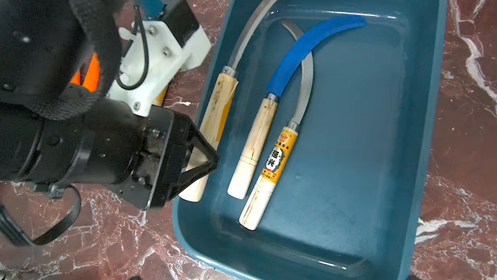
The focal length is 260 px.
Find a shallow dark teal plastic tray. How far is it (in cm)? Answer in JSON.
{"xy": [327, 252], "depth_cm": 30.7}
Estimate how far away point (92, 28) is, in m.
0.099
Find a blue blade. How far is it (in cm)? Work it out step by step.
Pixel: (349, 21)
Edge pixels: (267, 86), (351, 15)
Size in the image = sqrt((351 - 267)^2 + (86 - 15)^2) = 110 px
Actual size ≈ 14.9 cm
Depth = focal length * actual size / size in the image = 260 * 14.9 / 110 = 35.2 cm
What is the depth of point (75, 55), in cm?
10.7
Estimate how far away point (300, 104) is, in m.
0.339
